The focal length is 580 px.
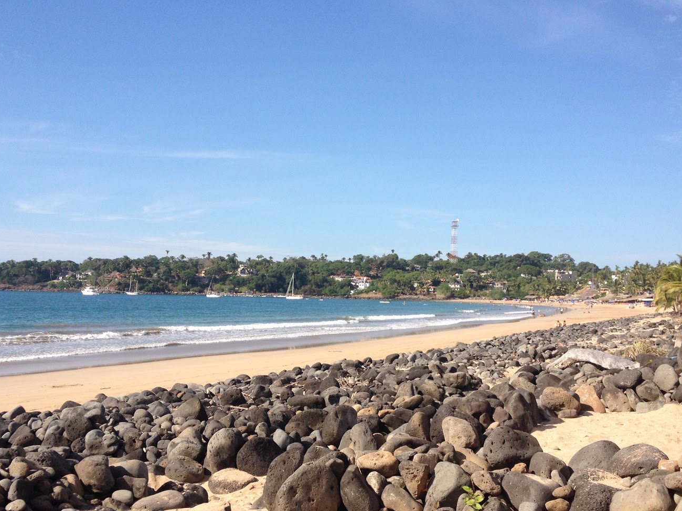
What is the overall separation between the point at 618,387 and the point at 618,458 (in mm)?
4185

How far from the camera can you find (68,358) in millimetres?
23658

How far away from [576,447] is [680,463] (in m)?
1.89

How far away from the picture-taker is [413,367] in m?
14.2

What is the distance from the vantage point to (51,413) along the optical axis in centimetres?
1086

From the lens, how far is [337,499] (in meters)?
6.06

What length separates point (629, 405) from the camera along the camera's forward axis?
983 centimetres

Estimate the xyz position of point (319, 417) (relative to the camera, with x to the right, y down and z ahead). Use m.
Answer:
(-0.34, 2.60, 9.14)

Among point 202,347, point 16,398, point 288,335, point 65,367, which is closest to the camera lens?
point 16,398

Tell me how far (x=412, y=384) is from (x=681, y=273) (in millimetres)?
41032

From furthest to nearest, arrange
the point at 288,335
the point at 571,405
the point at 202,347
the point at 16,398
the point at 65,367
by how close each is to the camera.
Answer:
the point at 288,335
the point at 202,347
the point at 65,367
the point at 16,398
the point at 571,405

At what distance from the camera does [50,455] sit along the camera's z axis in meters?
6.95

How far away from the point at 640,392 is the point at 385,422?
4.71 m

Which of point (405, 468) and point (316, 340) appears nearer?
point (405, 468)

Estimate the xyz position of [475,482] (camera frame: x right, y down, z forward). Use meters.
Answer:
(1.41, 2.39, 5.95)

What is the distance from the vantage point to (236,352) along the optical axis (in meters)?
26.0

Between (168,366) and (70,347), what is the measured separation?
9.34 meters

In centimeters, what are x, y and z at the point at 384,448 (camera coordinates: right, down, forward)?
(56, 248, 729)

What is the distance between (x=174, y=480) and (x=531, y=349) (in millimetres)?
13432

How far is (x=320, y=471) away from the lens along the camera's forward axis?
6.11 m

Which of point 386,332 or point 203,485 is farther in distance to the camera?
point 386,332

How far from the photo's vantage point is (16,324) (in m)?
45.4

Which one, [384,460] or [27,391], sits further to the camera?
[27,391]
